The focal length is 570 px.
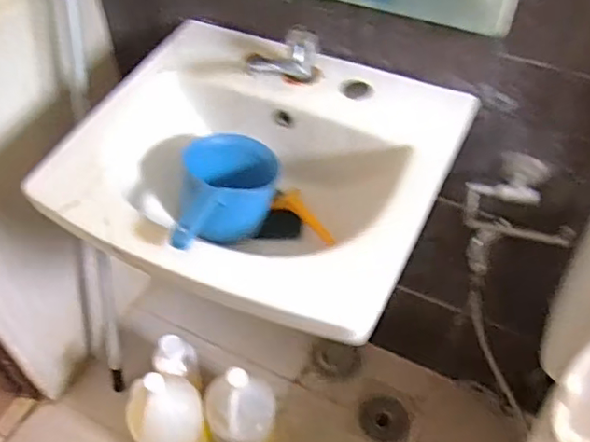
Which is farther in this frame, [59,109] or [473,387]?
[473,387]

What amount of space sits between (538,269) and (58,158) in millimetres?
830

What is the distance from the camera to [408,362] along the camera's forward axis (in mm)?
1404

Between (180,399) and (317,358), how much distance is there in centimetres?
40.8

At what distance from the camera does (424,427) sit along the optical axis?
135.5 centimetres

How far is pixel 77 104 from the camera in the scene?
0.972 meters

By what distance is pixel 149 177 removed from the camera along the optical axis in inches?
33.05

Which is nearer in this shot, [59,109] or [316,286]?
[316,286]

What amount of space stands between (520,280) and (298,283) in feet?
1.907

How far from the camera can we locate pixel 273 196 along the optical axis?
2.863ft

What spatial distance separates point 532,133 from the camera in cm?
83.0

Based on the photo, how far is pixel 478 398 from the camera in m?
1.344

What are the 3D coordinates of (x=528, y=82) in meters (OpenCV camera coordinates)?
(0.312, -0.185, 0.776)

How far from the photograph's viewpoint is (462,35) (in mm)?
789

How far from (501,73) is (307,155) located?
29.0 centimetres

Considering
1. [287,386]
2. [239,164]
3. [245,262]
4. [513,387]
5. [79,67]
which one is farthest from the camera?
[287,386]

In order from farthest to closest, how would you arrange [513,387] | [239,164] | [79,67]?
[513,387] → [79,67] → [239,164]

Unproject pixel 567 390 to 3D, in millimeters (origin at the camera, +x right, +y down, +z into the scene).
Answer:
(380, 237, 813)

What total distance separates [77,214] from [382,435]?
0.970m

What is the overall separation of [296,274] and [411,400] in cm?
83.5

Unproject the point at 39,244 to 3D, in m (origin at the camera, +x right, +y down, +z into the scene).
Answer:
(-0.508, 0.047, 1.115)

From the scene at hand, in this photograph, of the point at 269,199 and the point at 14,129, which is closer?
the point at 269,199

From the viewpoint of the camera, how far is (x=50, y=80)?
3.236ft
